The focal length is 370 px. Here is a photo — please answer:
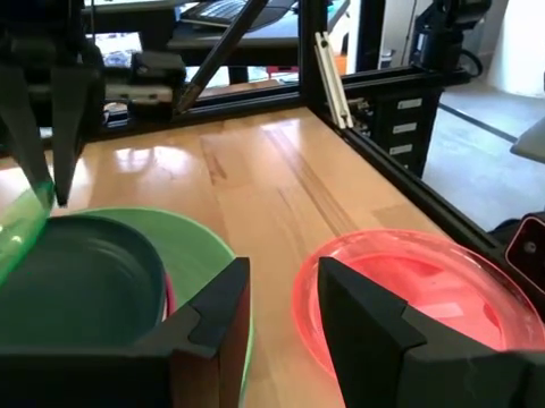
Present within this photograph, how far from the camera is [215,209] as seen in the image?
0.376 m

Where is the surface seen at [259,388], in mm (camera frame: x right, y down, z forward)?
(-8, 112, 221)

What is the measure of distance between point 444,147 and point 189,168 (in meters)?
1.864

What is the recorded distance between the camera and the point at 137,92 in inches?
9.95

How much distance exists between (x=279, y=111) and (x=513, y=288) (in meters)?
0.418

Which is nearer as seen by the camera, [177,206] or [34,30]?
[34,30]

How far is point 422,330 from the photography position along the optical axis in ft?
0.216

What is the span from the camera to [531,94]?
245.7 centimetres

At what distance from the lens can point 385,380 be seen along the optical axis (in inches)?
2.62

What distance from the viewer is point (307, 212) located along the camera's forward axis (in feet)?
1.205

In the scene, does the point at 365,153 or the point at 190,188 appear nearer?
the point at 190,188

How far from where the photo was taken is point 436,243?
304mm

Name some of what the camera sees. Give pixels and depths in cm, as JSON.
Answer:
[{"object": "pink-red plate", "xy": [416, 295], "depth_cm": 27.7}]

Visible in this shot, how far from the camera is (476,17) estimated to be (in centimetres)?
59.1

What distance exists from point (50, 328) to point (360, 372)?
0.675 ft

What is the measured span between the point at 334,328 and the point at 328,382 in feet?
0.509

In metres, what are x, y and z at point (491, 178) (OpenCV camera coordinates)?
(0.991, -0.116, 1.731)

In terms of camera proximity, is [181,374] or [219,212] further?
[219,212]
